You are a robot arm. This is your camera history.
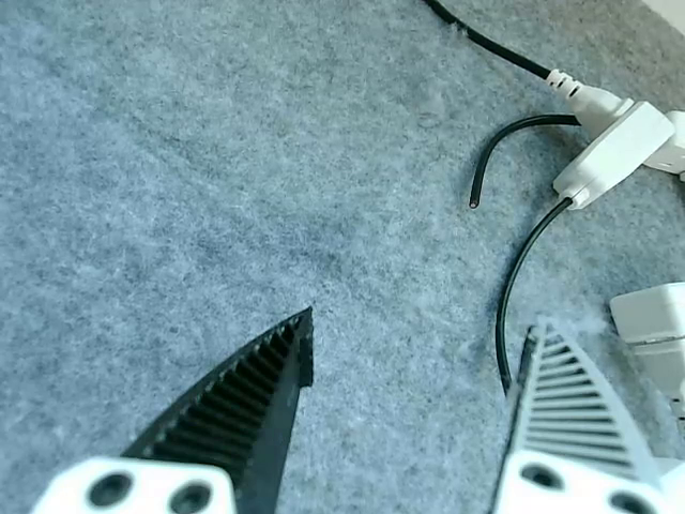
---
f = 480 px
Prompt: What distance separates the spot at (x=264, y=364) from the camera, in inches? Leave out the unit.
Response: 4.3

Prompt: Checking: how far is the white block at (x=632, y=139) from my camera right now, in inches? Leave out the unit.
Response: 8.1

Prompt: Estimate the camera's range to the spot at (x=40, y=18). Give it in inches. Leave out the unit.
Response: 6.7

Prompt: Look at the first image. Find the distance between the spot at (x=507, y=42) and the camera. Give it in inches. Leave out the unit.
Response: 10.0

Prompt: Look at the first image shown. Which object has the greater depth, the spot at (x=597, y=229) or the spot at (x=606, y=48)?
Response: spot at (x=606, y=48)

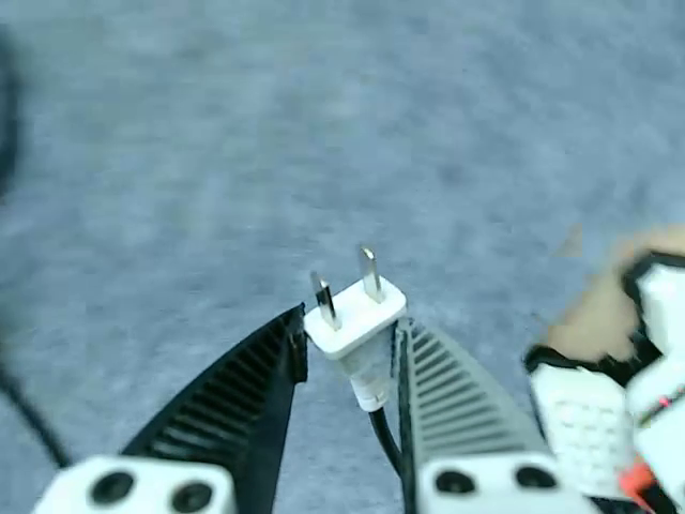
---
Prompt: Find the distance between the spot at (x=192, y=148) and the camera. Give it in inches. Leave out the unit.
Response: 6.2

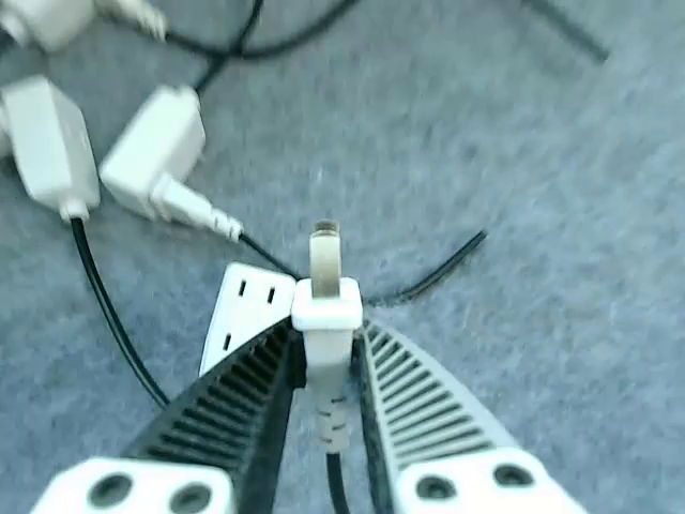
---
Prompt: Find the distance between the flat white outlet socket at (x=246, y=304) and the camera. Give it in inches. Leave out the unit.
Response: 7.5

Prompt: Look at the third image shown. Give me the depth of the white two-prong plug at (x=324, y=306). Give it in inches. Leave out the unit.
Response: 4.5

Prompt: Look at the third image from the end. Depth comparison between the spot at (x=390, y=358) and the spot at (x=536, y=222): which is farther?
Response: spot at (x=536, y=222)

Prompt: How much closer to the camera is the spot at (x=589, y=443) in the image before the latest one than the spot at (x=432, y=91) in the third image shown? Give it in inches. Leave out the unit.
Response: 2.2

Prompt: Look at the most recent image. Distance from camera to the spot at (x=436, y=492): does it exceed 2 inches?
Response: yes

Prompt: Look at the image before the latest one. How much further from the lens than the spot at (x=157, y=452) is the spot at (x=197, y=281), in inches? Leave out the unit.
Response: 3.8

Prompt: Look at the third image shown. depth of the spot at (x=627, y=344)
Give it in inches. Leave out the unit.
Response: 8.5

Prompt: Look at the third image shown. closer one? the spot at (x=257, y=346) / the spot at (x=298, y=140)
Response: spot at (x=257, y=346)

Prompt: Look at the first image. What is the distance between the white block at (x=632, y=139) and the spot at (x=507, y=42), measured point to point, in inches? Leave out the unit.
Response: 3.5

